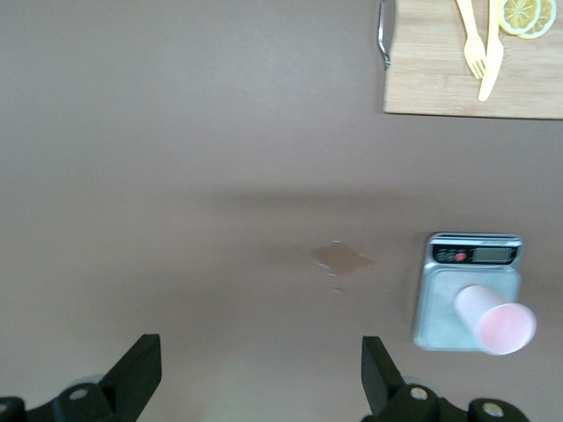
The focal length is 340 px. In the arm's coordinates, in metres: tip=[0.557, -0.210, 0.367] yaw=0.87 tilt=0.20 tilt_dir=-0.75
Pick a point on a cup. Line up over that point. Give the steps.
Cup: at (501, 324)
Going straight down, the gripper lands at: (279, 186)
Offset right in the picture ≈ 0.292 m
Offset up in the picture ≈ -0.163 m
Picture right, in the arm's axes = (cos(yaw), sin(yaw)) = (cos(0.87), sin(0.87)) = (0.645, 0.764)
Picture up, in the arm's axes = (-sin(yaw), cos(yaw)) = (-0.764, 0.645)
Move = offset right × picture right + offset up × picture up = 0.292 × (0.645, 0.764) + (-0.163) × (-0.764, 0.645) = (0.313, 0.118) m
Goal = tip + move = (0.557, -0.210) + (0.313, 0.118) = (0.870, -0.092) m
Length of the move = √(0.313² + 0.118²) = 0.335 m
Lined up before moving (within 0.02 m)? 0.335 ≥ 0.02, so no
